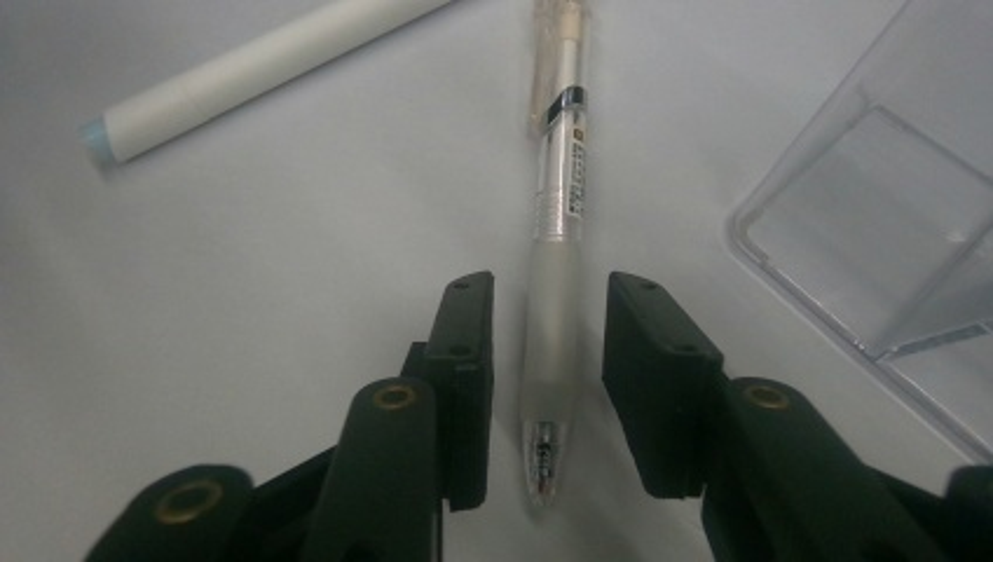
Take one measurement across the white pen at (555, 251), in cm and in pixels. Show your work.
True span ≈ 1.1 cm
Edge pixels: (532, 251), (579, 253)
Span in the image = √((579 - 532)² + (253 - 251)²) = 47 px
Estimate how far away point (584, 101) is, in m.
0.13
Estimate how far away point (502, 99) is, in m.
0.14
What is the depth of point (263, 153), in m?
0.14
